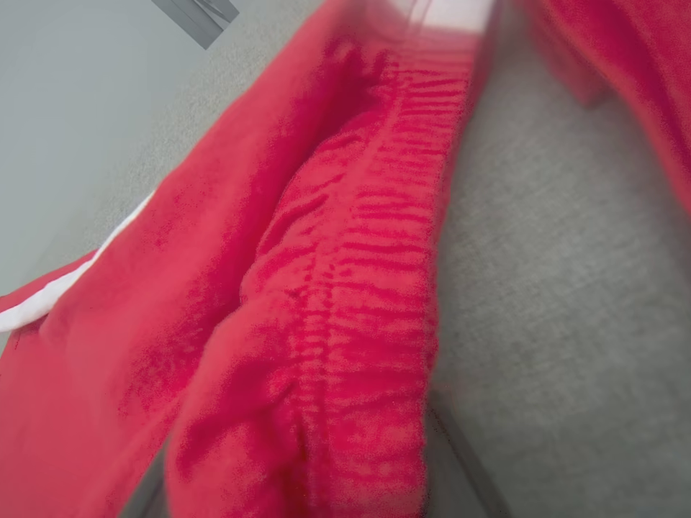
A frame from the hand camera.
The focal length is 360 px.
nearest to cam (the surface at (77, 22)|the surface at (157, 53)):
The surface at (77, 22).
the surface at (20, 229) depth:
0.609 m.
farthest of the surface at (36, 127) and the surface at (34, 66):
The surface at (36, 127).
